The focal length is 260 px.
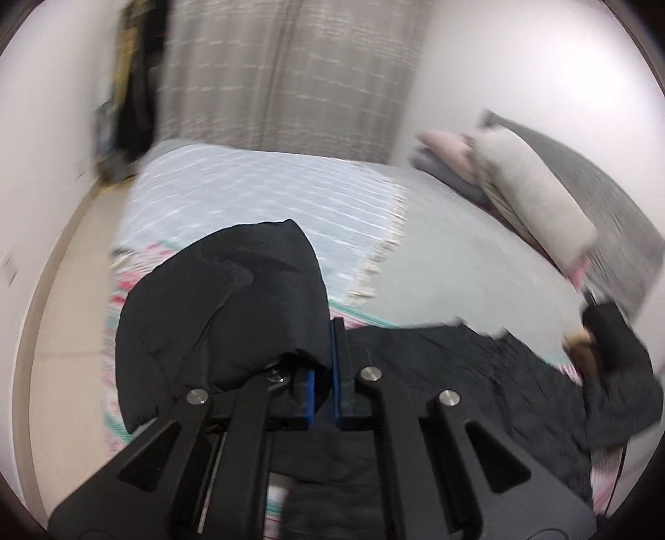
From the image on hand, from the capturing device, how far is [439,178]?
135.5 centimetres

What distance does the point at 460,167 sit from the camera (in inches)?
46.82

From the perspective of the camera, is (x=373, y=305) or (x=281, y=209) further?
(x=281, y=209)

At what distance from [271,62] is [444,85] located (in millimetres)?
1440

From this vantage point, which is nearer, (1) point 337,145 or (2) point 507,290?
(2) point 507,290

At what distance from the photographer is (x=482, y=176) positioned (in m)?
1.086

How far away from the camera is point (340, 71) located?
4.923ft

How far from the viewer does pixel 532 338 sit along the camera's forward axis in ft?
1.410

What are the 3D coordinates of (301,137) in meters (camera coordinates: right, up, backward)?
(-0.180, 0.946, -1.741)

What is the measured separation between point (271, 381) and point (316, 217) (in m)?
0.523

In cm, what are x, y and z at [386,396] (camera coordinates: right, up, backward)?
(1.8, -4.0, -7.0)

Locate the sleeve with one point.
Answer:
(233, 307)

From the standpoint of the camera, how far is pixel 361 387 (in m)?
0.077

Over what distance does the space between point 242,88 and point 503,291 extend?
180.9 cm

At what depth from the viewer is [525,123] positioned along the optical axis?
117.8 cm

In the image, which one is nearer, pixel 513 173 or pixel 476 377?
pixel 476 377

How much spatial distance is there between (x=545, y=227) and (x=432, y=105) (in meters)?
1.549

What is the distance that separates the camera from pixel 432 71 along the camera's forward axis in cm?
167.4
